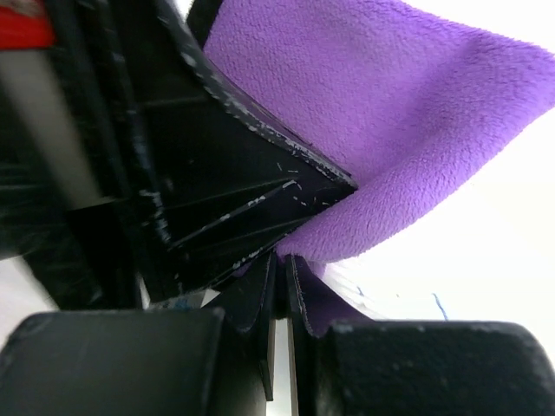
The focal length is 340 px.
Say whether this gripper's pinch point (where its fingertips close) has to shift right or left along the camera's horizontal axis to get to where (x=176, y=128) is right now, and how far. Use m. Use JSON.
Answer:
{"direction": "left", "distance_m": 0.023}

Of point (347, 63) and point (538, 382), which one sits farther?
point (347, 63)

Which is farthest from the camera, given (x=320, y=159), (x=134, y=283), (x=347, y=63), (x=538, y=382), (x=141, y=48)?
(x=347, y=63)

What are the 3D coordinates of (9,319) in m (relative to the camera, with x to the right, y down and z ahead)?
(-0.144, 0.055, 0.176)

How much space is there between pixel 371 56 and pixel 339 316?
11.0 centimetres

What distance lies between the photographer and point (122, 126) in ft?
0.209

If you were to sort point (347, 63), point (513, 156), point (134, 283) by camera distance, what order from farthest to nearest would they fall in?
1. point (513, 156)
2. point (347, 63)
3. point (134, 283)

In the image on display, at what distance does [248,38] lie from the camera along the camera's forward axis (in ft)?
0.456

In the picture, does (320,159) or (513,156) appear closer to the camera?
(320,159)

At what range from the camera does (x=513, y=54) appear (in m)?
0.113

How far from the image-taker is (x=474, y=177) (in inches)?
6.50

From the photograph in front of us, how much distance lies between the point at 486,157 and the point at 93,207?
0.394 feet

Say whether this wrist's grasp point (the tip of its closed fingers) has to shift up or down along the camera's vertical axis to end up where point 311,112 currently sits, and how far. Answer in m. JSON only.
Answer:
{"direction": "up", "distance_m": 0.061}

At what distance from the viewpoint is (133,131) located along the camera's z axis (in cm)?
6.6

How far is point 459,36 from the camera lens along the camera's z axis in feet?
0.412

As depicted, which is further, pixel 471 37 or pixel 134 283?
pixel 471 37

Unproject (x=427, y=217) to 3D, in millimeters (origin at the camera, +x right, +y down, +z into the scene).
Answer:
(71, 2, 168)

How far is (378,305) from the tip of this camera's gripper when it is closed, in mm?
63

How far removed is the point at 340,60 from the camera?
5.59 inches

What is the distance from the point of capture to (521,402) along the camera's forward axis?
0.029 meters

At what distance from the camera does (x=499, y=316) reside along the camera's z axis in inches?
6.87

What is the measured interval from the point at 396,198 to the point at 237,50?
0.288 feet

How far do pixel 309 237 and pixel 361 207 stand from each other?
0.88 inches

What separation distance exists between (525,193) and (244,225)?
14.1 centimetres

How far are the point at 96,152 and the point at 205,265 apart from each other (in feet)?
0.193

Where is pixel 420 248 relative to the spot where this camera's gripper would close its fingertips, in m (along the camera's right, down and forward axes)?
(0.069, 0.000, 0.021)

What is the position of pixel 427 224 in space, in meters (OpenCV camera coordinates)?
(0.071, 0.006, 0.168)
